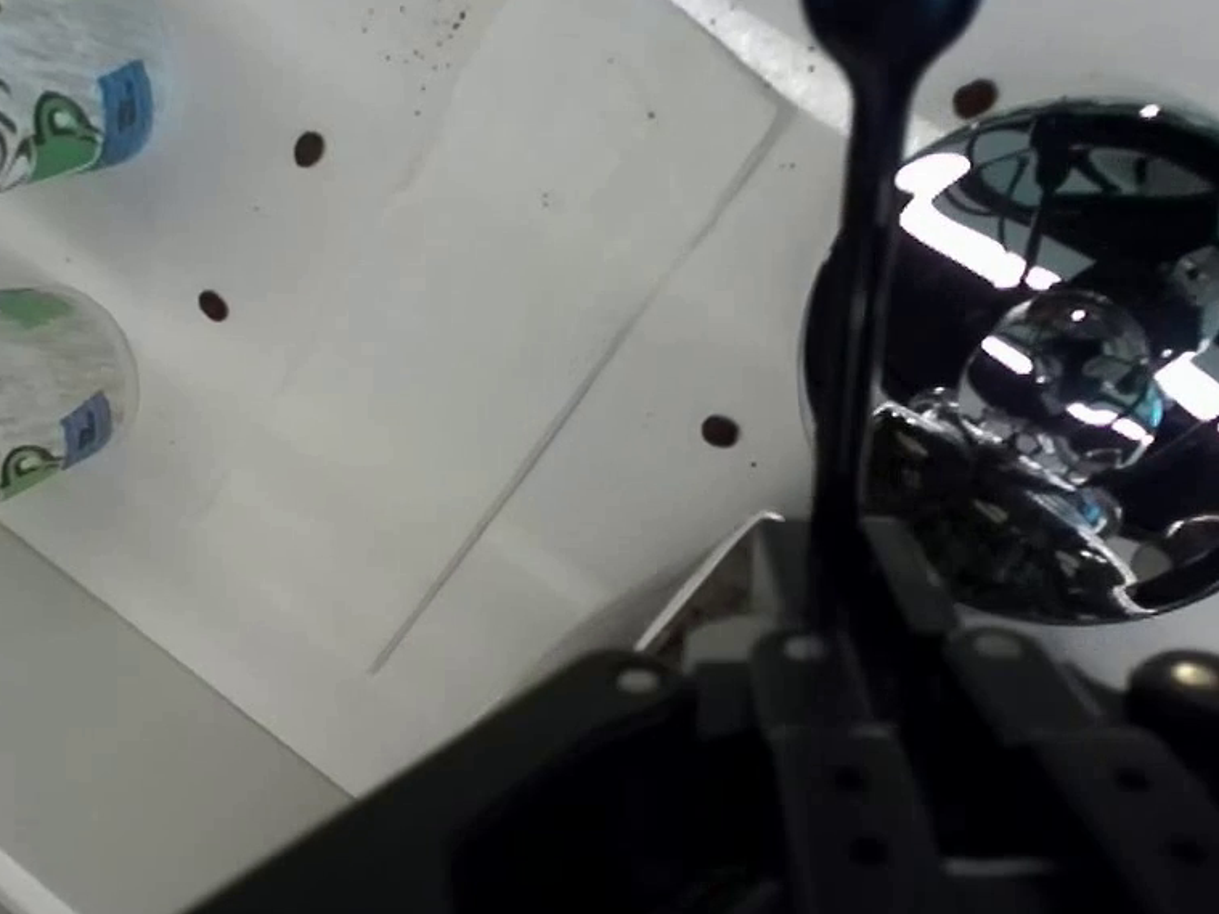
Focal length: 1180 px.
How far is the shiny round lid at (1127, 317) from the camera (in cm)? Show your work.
True size ≈ 12.4 cm
Opposite edges: (1094, 622), (1151, 104)
Size in the image = sqrt((1151 - 1094)^2 + (622 - 104)^2) = 521 px
Distance from the camera = focal length * true size / size in the image = 1180 * 12.4 / 521 = 28.1 cm
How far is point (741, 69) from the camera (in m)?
0.30
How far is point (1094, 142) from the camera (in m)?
0.27
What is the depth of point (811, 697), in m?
0.12
